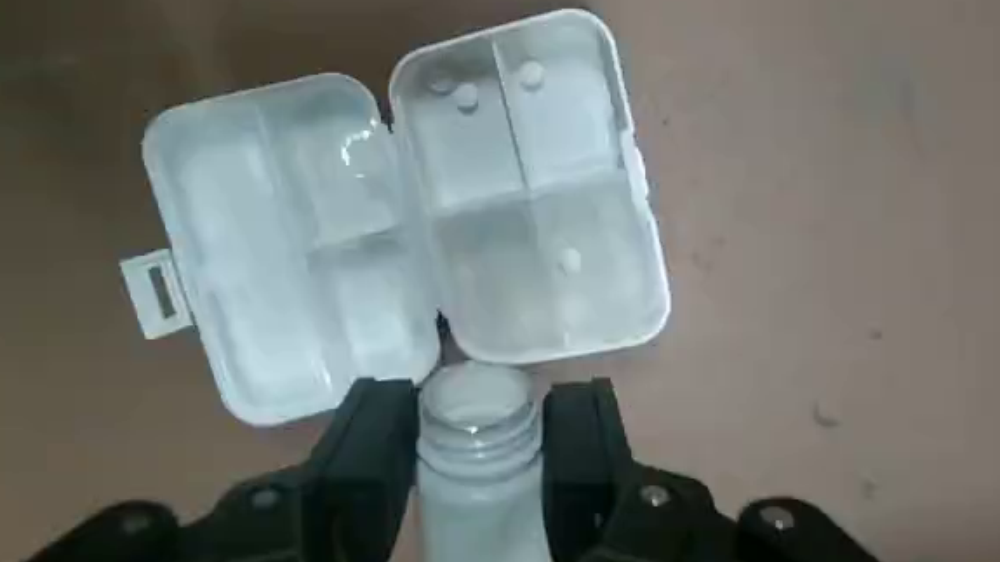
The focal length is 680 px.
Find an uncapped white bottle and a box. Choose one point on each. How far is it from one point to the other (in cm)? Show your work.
Uncapped white bottle: pixel (475, 517), depth ≈ 13.3 cm
Box: pixel (418, 209), depth ≈ 22.5 cm
Difference in the image plane ≈ 6.5 cm
Depth difference = 22.5 − 13.3 = 9.2 cm
Straight-line distance = √(difference in the image plane² + depth difference²) = √(6.5² + 9.2²) = 11.3 cm
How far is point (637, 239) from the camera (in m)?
0.213
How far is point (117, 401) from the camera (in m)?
0.254
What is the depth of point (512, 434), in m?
0.133
